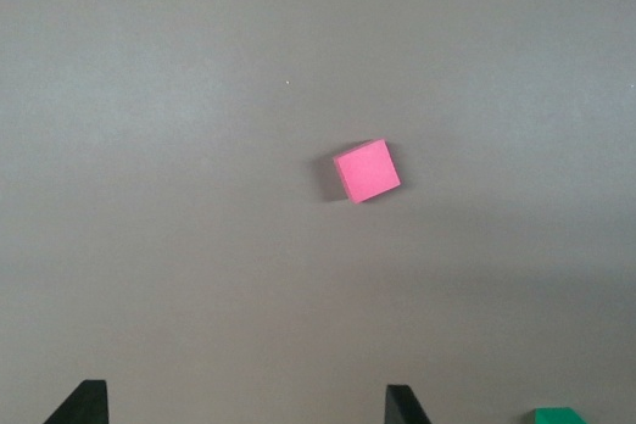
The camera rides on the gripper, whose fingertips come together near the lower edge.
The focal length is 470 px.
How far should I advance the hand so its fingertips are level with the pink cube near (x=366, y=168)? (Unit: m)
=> Ignoring sideways offset, the pink cube near (x=366, y=168) is ahead of the fingertips along the gripper's axis by 0.411 m.
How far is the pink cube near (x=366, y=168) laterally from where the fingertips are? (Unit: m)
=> For the fingers to line up with the pink cube near (x=366, y=168), the hand should shift 0.116 m to the right.
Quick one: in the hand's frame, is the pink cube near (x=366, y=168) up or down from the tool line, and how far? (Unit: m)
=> From the hand camera's perspective, the pink cube near (x=366, y=168) is offset from the gripper centerline by 0.102 m up.
